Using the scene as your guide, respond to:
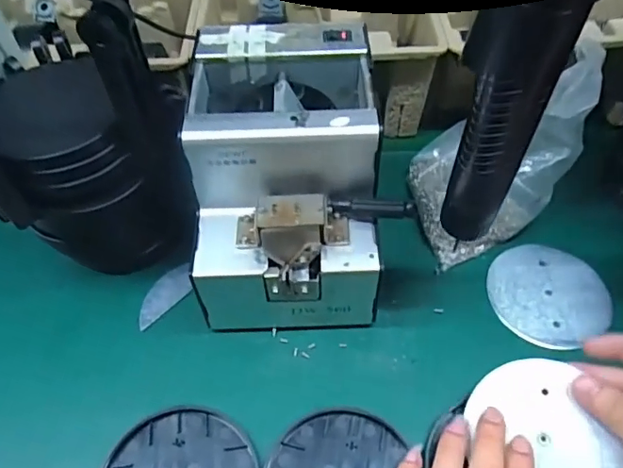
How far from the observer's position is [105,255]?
0.426m

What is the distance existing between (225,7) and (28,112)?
24.6 cm

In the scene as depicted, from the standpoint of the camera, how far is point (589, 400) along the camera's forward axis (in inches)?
12.45

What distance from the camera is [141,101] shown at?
31.8 cm

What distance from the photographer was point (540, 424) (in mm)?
328

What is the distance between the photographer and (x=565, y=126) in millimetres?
417

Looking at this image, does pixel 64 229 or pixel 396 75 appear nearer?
pixel 64 229

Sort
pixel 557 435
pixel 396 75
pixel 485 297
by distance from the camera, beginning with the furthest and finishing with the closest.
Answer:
pixel 396 75
pixel 485 297
pixel 557 435

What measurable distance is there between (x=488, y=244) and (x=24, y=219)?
13.95 inches

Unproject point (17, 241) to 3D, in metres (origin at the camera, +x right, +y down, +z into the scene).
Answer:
(-0.258, 0.006, 0.459)

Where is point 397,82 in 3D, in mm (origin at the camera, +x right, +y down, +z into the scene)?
(80, -142, 491)

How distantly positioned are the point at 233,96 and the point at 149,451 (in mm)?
257

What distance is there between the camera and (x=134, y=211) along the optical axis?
38.6 centimetres

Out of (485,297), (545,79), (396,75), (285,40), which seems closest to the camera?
(545,79)

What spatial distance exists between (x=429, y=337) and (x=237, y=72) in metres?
0.241

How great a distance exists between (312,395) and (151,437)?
111mm

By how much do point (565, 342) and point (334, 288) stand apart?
0.181 m

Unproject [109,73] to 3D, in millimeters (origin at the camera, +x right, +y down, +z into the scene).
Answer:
(-113, -90, 293)

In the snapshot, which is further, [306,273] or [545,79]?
[306,273]

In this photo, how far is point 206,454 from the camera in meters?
0.344

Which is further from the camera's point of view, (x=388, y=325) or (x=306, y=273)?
(x=388, y=325)

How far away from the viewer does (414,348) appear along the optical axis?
389 mm

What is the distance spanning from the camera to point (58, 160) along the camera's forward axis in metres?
0.334
